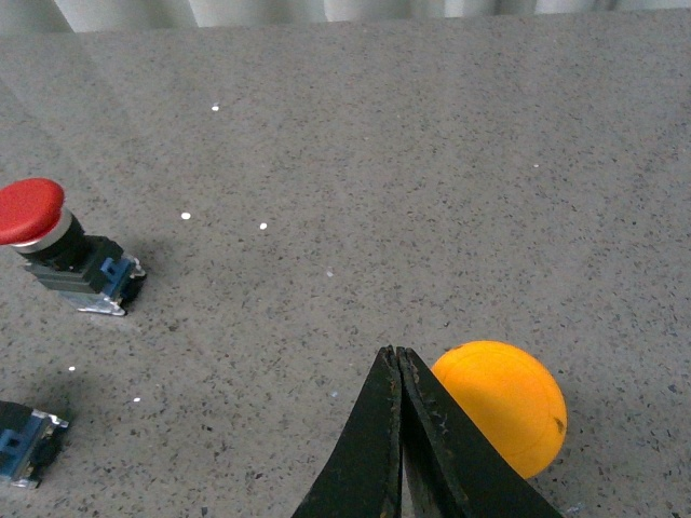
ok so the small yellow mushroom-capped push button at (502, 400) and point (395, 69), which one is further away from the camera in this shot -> point (395, 69)
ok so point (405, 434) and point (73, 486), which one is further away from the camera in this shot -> point (73, 486)
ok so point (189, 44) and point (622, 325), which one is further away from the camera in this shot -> point (189, 44)
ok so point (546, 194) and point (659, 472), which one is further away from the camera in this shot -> point (546, 194)
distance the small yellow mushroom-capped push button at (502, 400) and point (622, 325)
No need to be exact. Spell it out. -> five inches
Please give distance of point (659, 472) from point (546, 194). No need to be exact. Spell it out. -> six inches
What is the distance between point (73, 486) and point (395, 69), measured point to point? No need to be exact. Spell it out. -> fourteen inches
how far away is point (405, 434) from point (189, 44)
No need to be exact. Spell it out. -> seventeen inches
